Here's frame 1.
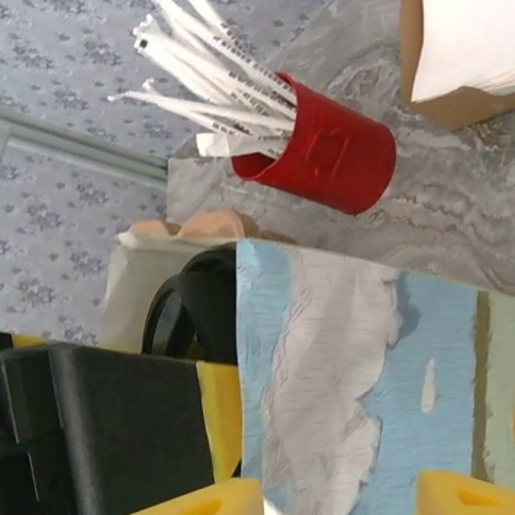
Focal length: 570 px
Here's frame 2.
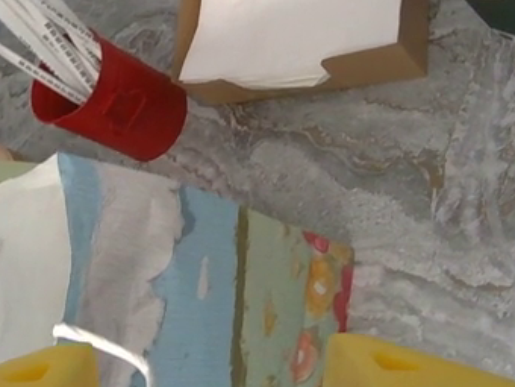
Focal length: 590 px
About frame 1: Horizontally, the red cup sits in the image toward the right.
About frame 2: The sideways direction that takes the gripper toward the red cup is left.
